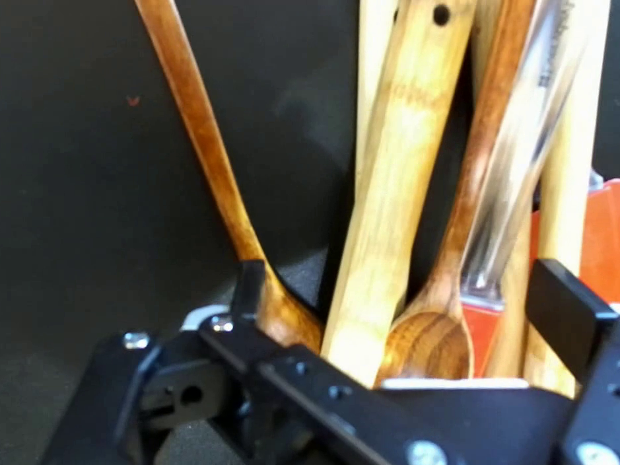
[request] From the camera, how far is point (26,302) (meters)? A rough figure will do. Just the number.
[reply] 0.17
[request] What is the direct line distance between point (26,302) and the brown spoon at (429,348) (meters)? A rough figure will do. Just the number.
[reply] 0.15
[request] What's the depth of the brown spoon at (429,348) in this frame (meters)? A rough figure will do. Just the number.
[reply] 0.19
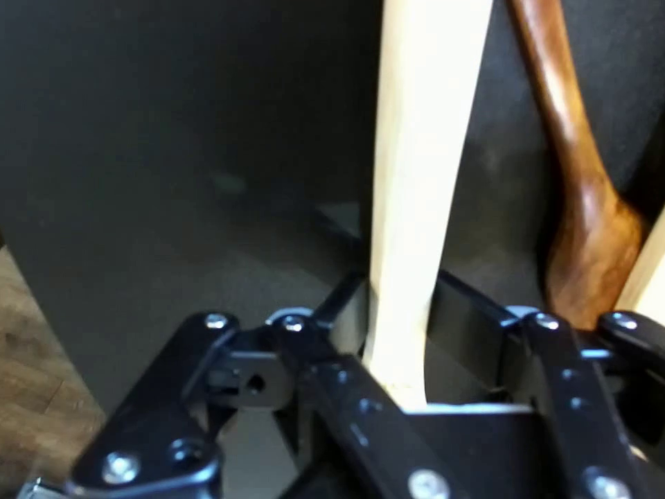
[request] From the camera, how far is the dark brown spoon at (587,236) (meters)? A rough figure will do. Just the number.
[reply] 0.16
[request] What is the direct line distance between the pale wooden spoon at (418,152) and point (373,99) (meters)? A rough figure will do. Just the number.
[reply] 0.03
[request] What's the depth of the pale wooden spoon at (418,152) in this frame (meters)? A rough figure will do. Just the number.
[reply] 0.13
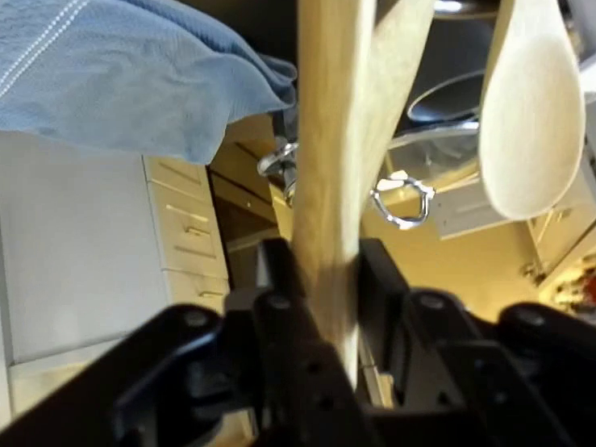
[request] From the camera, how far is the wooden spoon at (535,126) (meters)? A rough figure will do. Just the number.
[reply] 0.28
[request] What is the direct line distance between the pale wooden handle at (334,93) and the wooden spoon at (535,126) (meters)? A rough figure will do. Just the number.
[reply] 0.17
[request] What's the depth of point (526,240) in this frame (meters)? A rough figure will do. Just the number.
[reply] 4.05
